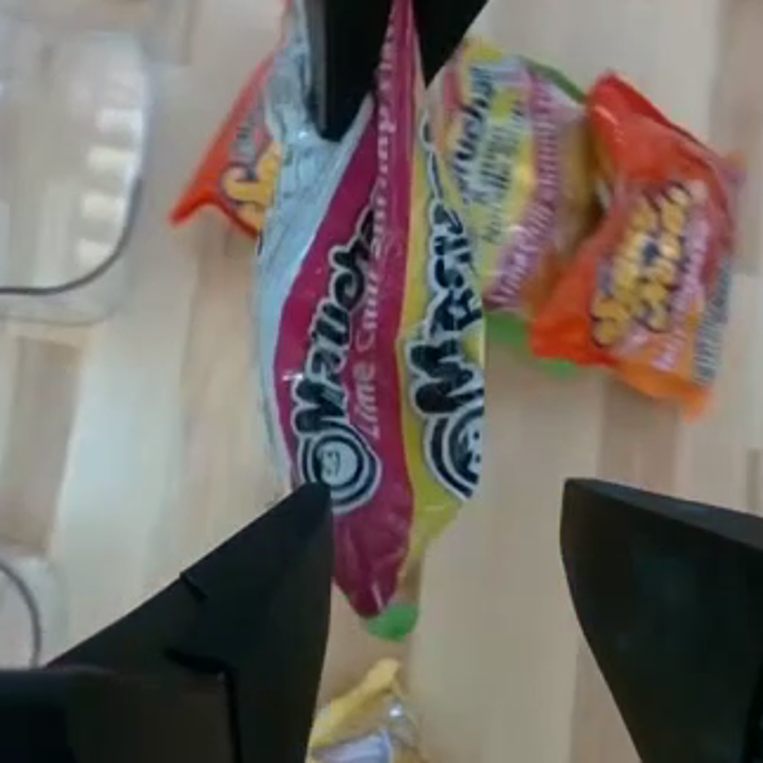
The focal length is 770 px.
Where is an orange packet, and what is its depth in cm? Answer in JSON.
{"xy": [634, 310], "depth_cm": 36.2}
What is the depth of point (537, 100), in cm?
35.8
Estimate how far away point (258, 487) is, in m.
0.366
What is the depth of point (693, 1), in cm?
45.1
